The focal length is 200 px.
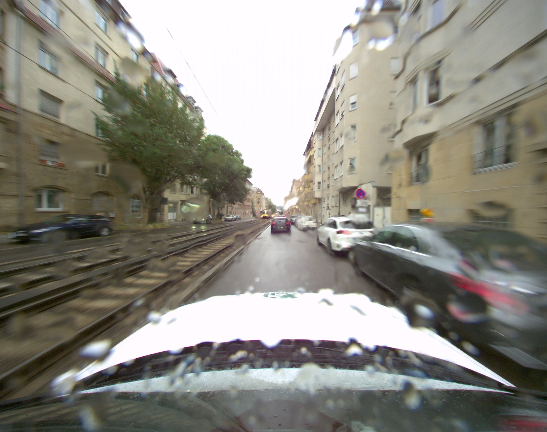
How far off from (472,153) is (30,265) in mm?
14749

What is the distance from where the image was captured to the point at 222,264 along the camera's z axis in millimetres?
6082

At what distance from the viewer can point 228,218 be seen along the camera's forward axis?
159ft

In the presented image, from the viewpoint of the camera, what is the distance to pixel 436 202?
28.1 feet

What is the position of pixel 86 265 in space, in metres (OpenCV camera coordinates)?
(-6.26, 1.65, 6.71)

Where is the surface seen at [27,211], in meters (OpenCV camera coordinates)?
(-16.10, -0.21, 13.19)

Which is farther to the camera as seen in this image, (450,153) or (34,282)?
(450,153)

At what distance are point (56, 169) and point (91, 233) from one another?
6.73 m

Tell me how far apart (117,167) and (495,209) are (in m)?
27.1

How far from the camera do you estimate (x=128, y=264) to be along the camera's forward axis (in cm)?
626

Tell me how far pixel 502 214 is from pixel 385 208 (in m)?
7.11

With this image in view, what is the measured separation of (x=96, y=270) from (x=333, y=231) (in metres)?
7.72

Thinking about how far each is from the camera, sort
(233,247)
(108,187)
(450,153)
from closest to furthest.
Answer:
(450,153) < (233,247) < (108,187)

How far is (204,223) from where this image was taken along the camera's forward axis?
3163 cm

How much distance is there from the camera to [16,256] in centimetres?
737

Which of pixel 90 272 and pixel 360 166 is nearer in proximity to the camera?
pixel 90 272

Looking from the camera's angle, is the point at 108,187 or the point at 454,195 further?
the point at 108,187

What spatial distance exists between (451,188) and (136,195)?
2735 cm

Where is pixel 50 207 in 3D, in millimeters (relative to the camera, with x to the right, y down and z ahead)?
(-16653, -554, 15050)

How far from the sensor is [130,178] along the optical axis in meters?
22.1

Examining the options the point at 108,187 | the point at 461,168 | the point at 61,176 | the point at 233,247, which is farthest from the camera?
the point at 108,187

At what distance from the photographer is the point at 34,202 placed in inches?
533

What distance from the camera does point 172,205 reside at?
32.7m
